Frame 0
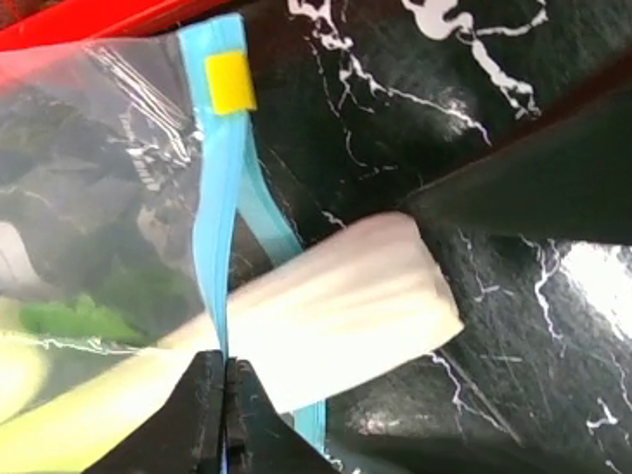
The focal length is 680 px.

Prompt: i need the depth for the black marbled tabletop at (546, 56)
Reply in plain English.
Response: Looks like 24.3 cm.

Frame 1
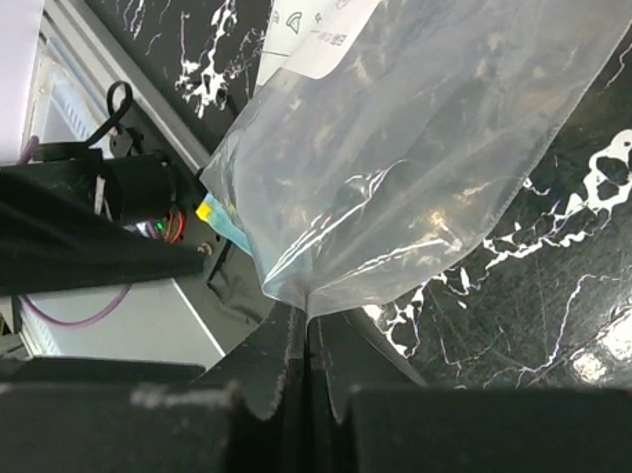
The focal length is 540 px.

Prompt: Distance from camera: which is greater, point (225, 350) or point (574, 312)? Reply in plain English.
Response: Looks like point (574, 312).

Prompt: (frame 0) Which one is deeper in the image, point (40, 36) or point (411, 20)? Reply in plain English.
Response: Point (411, 20) is more distant.

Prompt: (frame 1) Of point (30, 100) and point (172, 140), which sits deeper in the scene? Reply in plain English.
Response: Point (30, 100) is deeper.

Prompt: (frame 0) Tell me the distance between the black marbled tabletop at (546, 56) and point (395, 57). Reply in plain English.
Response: I'd say 5.0 cm.

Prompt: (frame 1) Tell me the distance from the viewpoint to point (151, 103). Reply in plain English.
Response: 51.6 cm from the camera.

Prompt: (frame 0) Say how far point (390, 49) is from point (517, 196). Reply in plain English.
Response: It's about 10.8 cm.

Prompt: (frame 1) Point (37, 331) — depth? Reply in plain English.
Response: Roughly 84.7 cm from the viewpoint.

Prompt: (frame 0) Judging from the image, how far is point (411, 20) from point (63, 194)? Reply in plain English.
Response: My estimate is 13.9 cm.

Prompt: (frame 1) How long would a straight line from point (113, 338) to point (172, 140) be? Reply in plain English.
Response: 29.2 cm or so.

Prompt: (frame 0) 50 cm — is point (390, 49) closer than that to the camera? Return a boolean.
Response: true

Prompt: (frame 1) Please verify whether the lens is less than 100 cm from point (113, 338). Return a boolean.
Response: true

